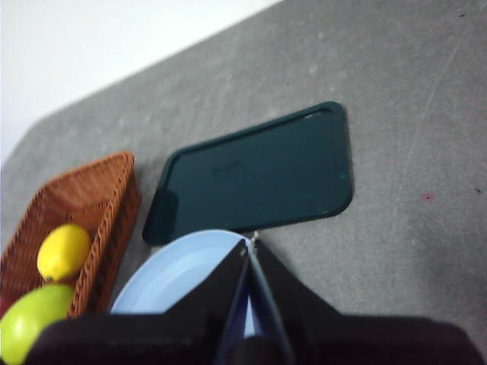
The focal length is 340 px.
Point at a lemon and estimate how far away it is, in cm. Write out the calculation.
Location: (65, 252)
Edge pixels: (50, 279), (77, 225)
Apparent size = √((77 − 50)² + (279 − 225)²) = 60 px
Real size ≈ 7.2 cm
Distance = focal length × real size / apparent size = 340 × 7.2 / 60 = 40.8 cm
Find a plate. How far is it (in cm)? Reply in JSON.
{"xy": [178, 270], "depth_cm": 37.6}
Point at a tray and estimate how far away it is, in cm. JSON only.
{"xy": [254, 176], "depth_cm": 40.9}
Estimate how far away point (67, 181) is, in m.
0.52
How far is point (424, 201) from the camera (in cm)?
29.7
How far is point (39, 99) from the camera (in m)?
0.93
